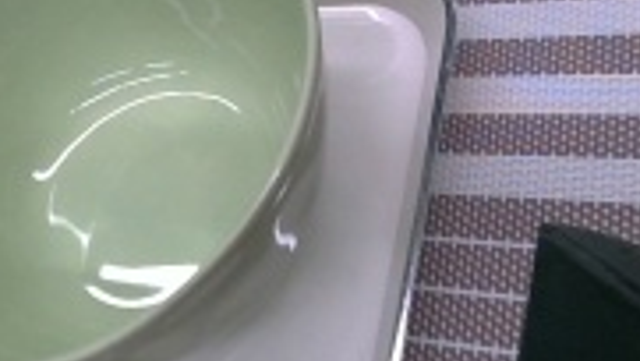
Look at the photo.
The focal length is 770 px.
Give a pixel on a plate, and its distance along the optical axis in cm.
355,327, 18.9 cm

